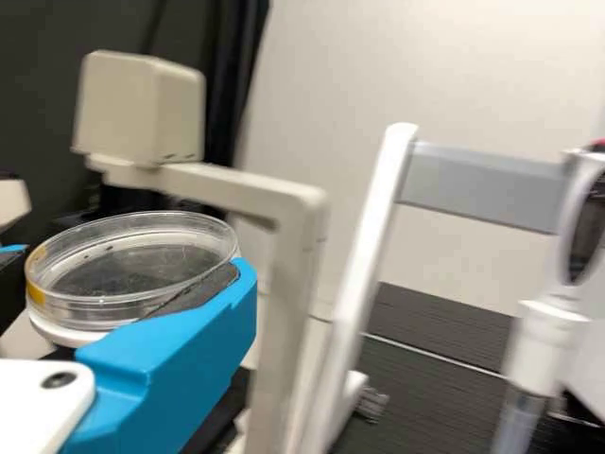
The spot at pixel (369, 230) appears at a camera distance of 12.6 in.
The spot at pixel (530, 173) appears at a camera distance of 11.1 in.
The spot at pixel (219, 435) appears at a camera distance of 13.2 in.
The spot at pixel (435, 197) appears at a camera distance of 12.2 in.
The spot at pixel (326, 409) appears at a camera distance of 12.8 in.
